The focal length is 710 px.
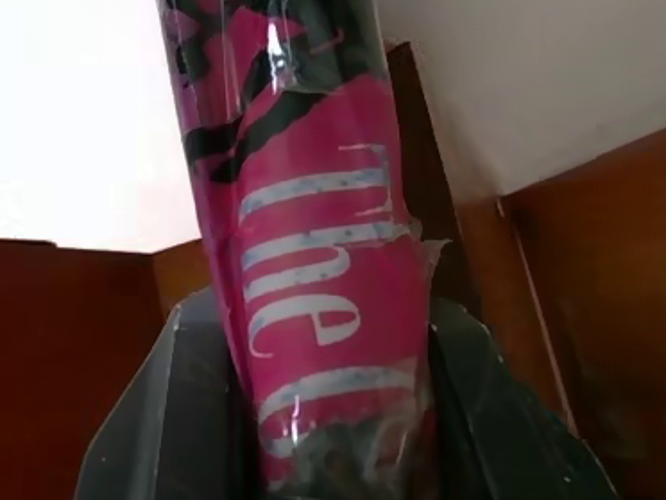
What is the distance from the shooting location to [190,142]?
2.73 inches

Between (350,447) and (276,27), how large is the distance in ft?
0.13

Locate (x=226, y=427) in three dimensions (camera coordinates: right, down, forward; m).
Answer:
(-0.009, 0.016, 0.061)

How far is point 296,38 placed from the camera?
0.07 metres

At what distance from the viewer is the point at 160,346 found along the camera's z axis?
6.9 cm

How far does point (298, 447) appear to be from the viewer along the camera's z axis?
63 millimetres

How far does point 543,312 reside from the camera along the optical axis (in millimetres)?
411

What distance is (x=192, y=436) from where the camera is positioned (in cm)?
6.0

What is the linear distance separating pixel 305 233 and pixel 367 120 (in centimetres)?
1.2

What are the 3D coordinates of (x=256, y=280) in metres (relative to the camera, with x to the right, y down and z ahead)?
(-0.007, 0.003, 0.065)

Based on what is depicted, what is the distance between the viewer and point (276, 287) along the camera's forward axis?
64 millimetres

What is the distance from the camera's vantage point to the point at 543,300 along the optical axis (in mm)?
409

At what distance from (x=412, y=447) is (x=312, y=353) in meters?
0.01

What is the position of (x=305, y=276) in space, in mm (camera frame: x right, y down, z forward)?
(-3, 2, 63)

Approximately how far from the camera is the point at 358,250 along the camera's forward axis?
6.4cm

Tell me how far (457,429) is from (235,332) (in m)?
0.02

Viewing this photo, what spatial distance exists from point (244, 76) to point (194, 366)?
1.11 inches
